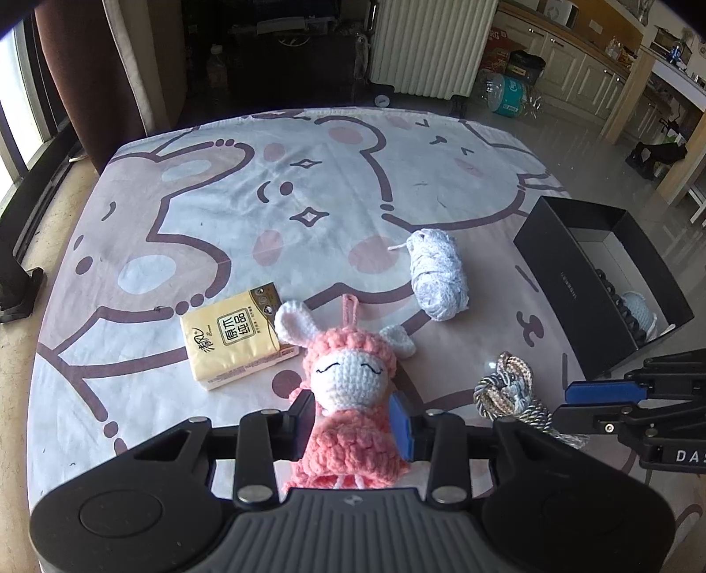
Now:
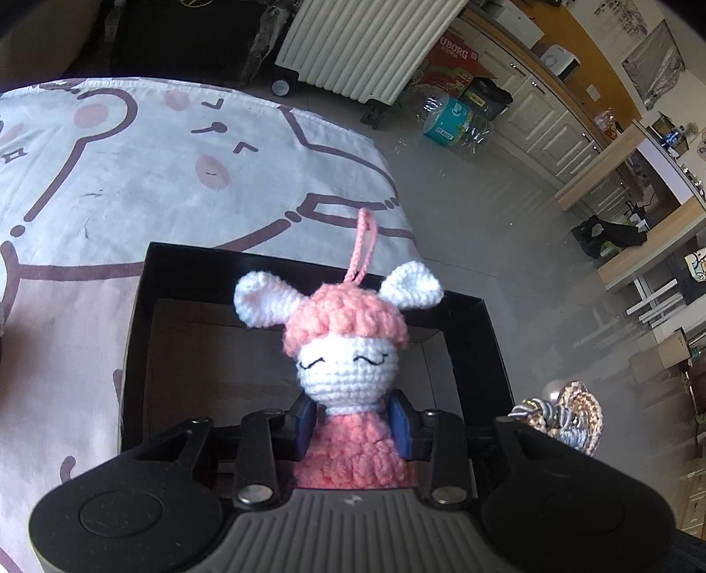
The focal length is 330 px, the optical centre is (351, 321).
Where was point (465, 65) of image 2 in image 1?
[500, 44]
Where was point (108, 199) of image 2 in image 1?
[434, 187]
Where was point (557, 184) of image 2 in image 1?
[598, 121]
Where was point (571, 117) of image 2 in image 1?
[590, 59]
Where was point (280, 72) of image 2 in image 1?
[378, 88]
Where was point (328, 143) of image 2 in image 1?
[497, 141]
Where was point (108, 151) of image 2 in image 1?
[397, 158]
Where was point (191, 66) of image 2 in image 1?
[308, 96]
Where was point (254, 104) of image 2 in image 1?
[445, 121]
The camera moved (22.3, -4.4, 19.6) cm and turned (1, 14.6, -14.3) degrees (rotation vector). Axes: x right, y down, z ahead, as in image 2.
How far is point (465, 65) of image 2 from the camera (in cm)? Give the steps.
Match in image 1: (500, 44)
Lens distortion: too large to triangulate
Depth by eye: about 86.7 cm
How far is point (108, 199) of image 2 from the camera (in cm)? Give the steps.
Match in image 1: (434, 187)
Lens distortion: too large to triangulate
Depth by eye: about 18.4 cm
